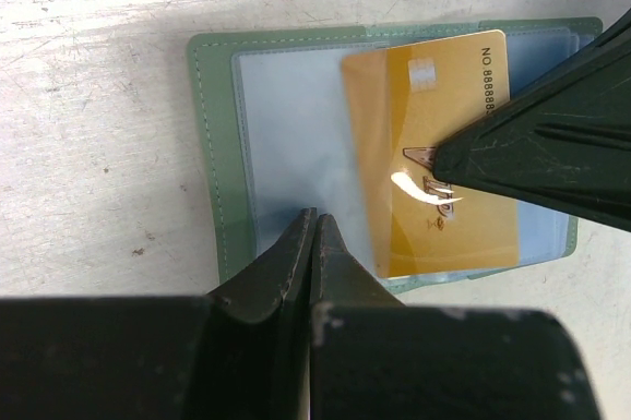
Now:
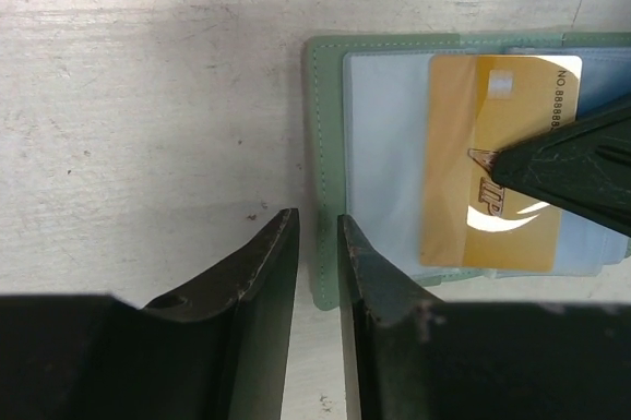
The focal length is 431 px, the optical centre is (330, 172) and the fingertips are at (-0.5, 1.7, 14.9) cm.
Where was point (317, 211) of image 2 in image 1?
[215, 232]
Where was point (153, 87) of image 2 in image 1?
out of view
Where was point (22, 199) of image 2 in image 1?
out of view
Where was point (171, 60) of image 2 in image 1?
[1, 88]
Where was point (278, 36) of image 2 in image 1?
[128, 46]
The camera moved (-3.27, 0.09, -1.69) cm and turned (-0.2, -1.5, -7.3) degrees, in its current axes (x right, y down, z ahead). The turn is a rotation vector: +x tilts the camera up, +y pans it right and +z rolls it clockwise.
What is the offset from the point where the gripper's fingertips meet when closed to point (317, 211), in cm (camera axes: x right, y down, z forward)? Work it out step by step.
Match in image 1: (215, 232)
Lens distortion: small
With the camera's turn undone = (215, 232) rotated by (0.2, 1.5, 7.3) degrees = (220, 216)
Disparity in x = 220 - 317 = -97 px
Pixels from centre = 220 - 330 = -110 px
Depth = (focal length · move right - pixels from centre · move ahead) / disparity = (431 · (-3.27) - (-110) · (-1.69)) / (-97) = (-1409.37 - 185.9) / (-97) = -1595.27 / (-97) = 16.4 cm
Right of the camera = (x - centre x) · depth / focal length = (317 - 330) · 16.4 / 431 = -0.5 cm
Down from the camera = (y - centre y) · depth / focal length = (211 - 172) · 16.4 / 431 = 1.5 cm
Offset = (right, down, depth) - fingertips = (-0.5, 1.5, 16.4) - (-0.5, 1.7, 14.9) = (0.0, -0.2, 1.5) cm
If I closed now, would that point be between the fingertips? maybe
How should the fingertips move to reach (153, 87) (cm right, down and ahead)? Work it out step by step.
Match in image 1: out of view, so can't triangulate
Depth ≈ 13.5 cm
Right of the camera = (x - centre x) · depth / focal length = (153 - 330) · 13.5 / 431 = -5.5 cm
Down from the camera = (y - centre y) · depth / focal length = (87 - 172) · 13.5 / 431 = -2.7 cm
Offset = (right, down, depth) - fingertips = (-5.5, -2.7, 13.5) - (-0.5, 1.7, 14.9) = (-5.0, -4.4, -1.4) cm
If I closed now, would that point be between the fingertips? no
